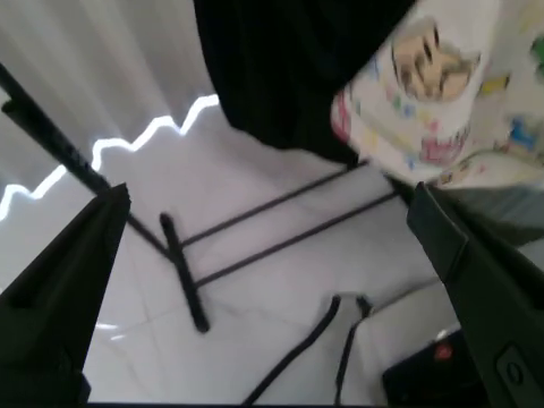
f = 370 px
<question>Could you estimate how far point <214, 169> is from the camera? Reply in plain English.</question>
<answer>Maybe 1226 millimeters.</answer>
<question>Camera distance of point <328, 298>? Reply in plain English.</question>
<answer>Around 1043 millimeters.</answer>
<question>Tell me the distance from the camera to point <333, 274>. Reply in plain English.</question>
<answer>It's roughly 1069 millimeters from the lens.</answer>
